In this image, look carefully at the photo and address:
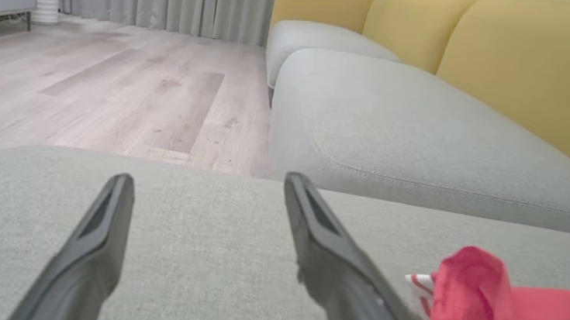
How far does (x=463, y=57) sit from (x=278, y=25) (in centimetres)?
133.6

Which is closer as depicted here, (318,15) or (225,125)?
(225,125)

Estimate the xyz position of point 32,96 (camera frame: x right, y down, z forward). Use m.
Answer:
(-1.018, -0.261, 1.367)

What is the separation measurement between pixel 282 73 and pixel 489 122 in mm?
694

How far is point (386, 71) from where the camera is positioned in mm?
1271

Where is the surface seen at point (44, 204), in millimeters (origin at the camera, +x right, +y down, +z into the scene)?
(-197, 38, 282)

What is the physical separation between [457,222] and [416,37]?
159.0 cm

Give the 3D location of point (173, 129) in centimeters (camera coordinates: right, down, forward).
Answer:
(-42.5, -11.9, 140.3)

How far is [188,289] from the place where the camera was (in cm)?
23.5

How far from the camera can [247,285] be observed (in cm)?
25.2

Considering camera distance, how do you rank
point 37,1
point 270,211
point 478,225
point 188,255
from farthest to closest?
point 37,1
point 478,225
point 270,211
point 188,255

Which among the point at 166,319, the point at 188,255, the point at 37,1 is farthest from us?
the point at 37,1

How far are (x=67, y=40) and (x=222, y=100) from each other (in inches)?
53.23

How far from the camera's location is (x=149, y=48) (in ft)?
8.484

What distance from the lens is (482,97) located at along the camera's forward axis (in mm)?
1304

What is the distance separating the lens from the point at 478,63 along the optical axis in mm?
1368

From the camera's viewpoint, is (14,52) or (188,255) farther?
(14,52)

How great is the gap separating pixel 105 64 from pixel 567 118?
1.983 m

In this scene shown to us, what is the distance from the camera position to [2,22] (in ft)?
7.999

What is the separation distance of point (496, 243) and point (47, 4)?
3235 mm

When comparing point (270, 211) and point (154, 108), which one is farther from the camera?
point (154, 108)

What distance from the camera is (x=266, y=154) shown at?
1.392 m

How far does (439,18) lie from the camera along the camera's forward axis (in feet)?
5.502
